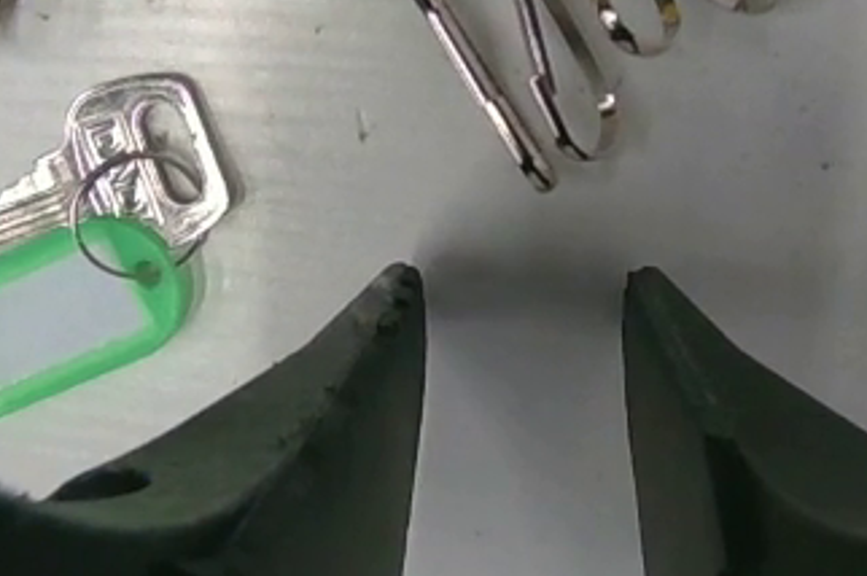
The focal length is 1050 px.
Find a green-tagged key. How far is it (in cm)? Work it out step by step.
Pixel: (30, 321)
Edges: (10, 250), (70, 386)
Size in pixels = sqrt((70 - 10)^2 + (386 - 250)^2) = 149 px
Real size ≈ 2.2 cm
Depth = focal length * real size / size in pixels = 1050 * 2.2 / 149 = 15.5 cm
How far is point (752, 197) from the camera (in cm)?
14.9
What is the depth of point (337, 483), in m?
0.085
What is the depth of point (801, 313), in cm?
15.3
